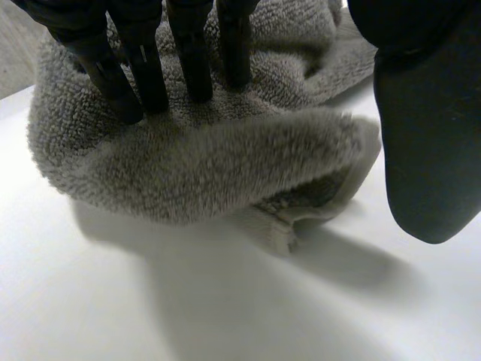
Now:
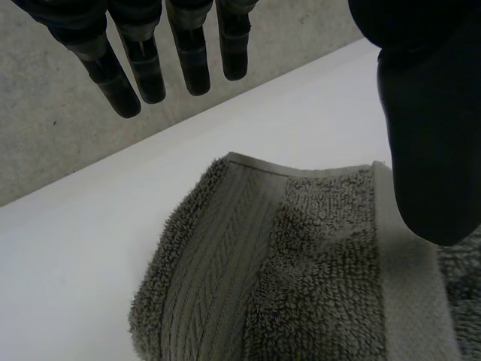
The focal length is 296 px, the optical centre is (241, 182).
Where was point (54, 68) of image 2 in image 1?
out of view
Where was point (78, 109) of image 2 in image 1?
out of view
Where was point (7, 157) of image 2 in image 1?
out of view
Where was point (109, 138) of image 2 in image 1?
out of view
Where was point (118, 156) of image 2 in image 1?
out of view
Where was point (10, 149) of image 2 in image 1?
out of view
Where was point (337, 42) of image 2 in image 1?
out of view
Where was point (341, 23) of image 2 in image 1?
out of view
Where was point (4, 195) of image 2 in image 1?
out of view
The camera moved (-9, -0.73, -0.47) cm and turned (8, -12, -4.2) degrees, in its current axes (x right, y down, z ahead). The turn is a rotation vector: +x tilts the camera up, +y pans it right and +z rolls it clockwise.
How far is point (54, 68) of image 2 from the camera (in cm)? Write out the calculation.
Same point in image 1: out of view, so can't triangulate
Depth by eye ≈ 52.8 cm
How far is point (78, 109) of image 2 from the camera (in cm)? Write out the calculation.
Same point in image 1: out of view, so can't triangulate
Depth by eye ≈ 56.5 cm
